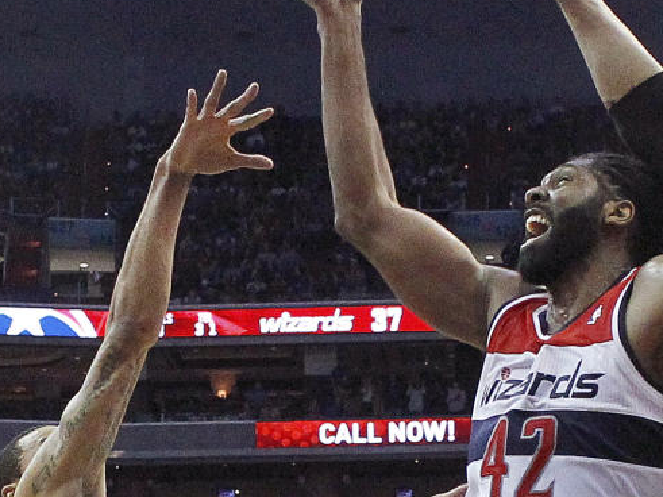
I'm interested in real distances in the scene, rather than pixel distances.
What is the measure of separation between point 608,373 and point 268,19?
25.6 meters

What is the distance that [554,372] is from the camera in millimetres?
3079

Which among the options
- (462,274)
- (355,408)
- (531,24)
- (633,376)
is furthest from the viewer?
(531,24)

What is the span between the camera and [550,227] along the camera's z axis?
131 inches

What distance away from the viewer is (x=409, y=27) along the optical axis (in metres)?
27.9

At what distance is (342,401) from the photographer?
23.6m

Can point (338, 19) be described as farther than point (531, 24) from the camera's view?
No

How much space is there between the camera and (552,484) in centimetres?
296

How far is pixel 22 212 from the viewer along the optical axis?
26.0 metres

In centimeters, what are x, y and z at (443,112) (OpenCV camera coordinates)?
(211, -256, 2714)

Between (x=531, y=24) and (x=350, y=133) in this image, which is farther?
(x=531, y=24)

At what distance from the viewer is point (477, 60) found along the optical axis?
2774cm

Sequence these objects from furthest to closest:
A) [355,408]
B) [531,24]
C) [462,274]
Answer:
[531,24]
[355,408]
[462,274]

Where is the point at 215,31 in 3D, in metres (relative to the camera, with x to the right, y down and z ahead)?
(-2.24, -4.19, 28.15)

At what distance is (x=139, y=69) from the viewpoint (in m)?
28.1

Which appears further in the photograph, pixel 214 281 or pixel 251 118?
pixel 214 281

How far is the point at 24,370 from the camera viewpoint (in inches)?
1031

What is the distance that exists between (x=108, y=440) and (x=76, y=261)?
2237 centimetres

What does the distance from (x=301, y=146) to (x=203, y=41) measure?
3147 millimetres

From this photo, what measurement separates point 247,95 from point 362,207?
539 millimetres

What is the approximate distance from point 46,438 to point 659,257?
199 centimetres

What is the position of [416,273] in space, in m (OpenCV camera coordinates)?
(0.21, 0.06, 3.59)

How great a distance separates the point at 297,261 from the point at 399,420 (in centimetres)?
398
